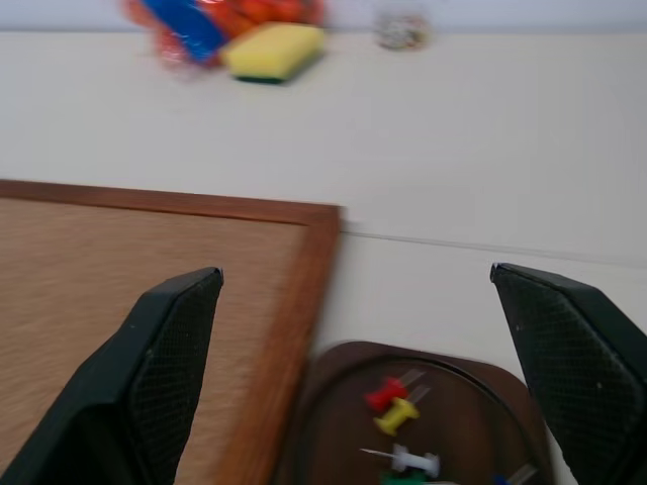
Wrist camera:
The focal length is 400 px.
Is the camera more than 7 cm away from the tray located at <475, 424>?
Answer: Yes.
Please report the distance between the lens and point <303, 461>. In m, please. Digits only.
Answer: 0.137
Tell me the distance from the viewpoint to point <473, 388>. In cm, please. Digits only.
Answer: 15.4
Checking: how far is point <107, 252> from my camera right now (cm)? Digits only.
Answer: 22.0
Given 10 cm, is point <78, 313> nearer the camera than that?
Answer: No.
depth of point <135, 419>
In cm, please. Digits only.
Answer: 5.8
